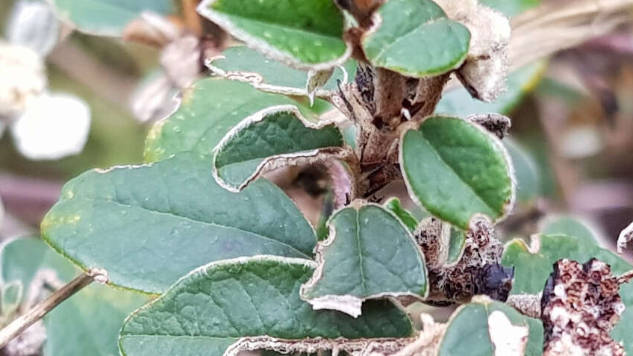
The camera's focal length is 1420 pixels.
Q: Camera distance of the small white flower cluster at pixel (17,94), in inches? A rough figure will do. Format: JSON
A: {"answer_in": 5}
